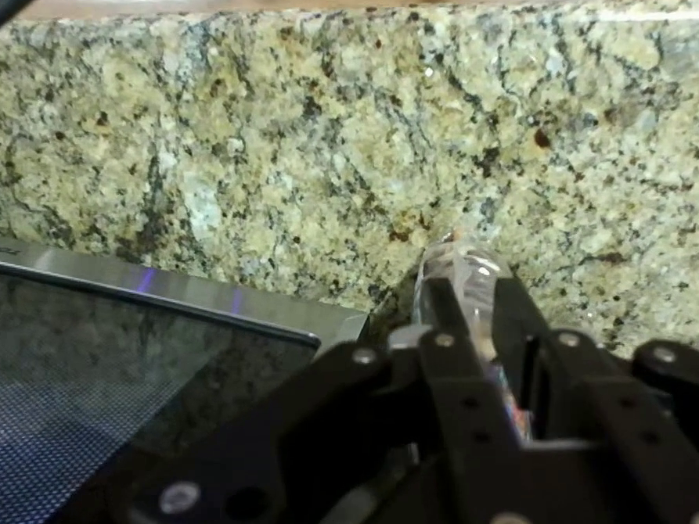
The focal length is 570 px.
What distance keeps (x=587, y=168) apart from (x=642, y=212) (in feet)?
0.134

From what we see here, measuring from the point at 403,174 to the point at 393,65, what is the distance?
0.063m

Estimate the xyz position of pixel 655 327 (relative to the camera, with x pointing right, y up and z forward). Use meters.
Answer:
(0.185, -0.040, 0.340)

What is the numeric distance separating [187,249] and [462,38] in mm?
215

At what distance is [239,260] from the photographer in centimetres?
37.7

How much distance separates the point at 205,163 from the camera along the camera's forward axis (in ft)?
1.198

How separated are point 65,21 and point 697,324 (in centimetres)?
42.6

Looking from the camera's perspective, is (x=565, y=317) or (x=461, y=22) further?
(x=565, y=317)

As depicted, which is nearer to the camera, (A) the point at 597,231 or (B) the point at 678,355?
(B) the point at 678,355

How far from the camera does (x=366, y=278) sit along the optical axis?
1.197 ft

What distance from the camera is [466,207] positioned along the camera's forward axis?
34.3cm

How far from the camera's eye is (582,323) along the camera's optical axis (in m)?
0.347

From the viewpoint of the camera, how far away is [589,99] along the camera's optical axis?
31.7 cm

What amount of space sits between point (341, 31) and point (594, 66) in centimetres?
14.3

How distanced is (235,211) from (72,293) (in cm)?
11.3

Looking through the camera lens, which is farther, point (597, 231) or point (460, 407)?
point (597, 231)

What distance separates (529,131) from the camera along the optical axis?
12.85 inches

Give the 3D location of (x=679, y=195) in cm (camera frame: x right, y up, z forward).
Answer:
(18.8, 3.8, 32.0)

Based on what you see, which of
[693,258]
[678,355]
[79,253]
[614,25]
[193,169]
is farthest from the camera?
[79,253]

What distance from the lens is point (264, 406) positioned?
0.345ft

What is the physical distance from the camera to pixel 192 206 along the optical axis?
374 mm

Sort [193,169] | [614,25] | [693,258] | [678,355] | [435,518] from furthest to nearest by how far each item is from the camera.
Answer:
[193,169] → [693,258] → [614,25] → [678,355] → [435,518]

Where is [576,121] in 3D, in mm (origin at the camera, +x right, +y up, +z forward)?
(129, 80, 320)
